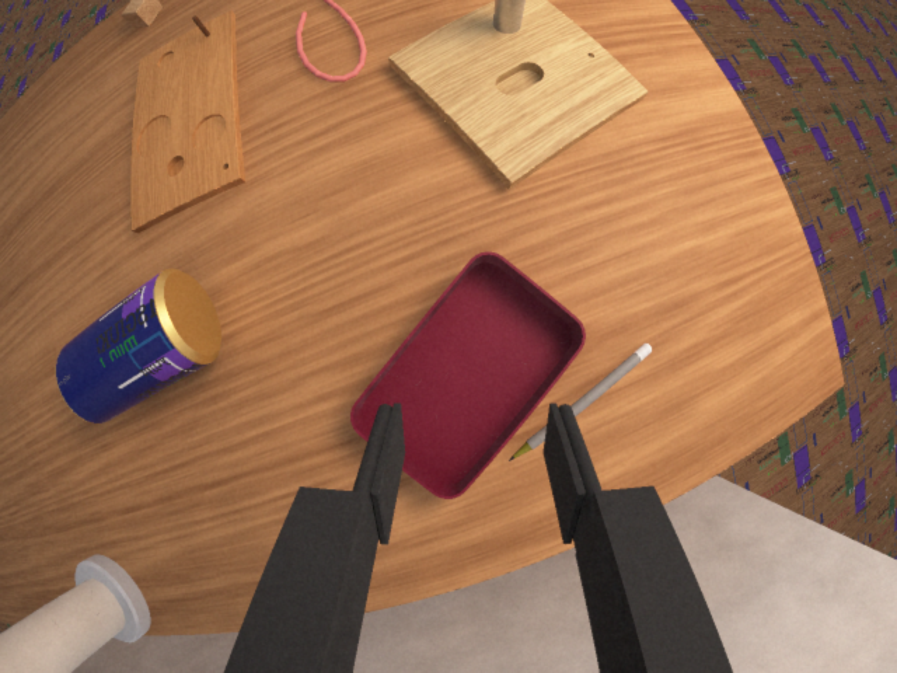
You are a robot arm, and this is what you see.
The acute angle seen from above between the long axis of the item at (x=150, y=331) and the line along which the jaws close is 24°.
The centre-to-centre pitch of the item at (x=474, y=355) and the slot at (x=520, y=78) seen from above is 8.1 inches.
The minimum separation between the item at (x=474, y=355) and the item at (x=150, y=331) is 3.8 inches.
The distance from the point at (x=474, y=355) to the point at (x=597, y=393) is 3.2 inches.
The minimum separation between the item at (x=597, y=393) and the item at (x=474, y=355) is 0.5 inches.
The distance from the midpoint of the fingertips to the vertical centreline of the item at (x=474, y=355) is 0.4 inches.
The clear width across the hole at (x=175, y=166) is 0.7 inches.
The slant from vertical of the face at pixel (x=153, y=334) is 72°.
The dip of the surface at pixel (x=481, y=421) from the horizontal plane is 0°.
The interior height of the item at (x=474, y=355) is 0.9 inches.
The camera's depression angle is 88°.
